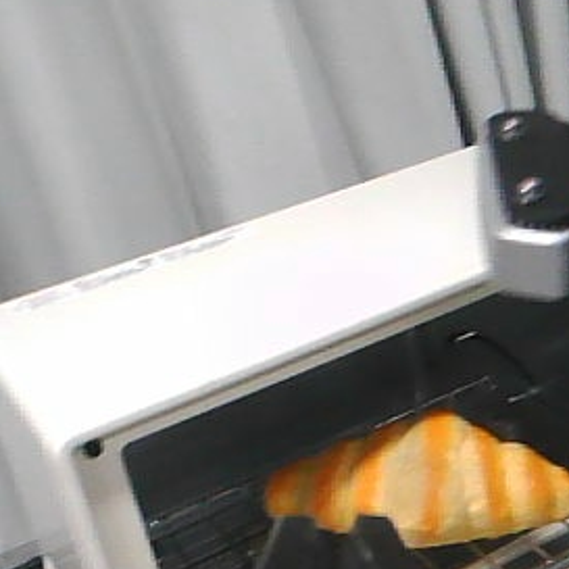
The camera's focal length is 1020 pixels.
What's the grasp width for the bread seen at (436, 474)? It's about 5.9 cm across.
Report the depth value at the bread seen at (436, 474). Depth: 48.2 cm.
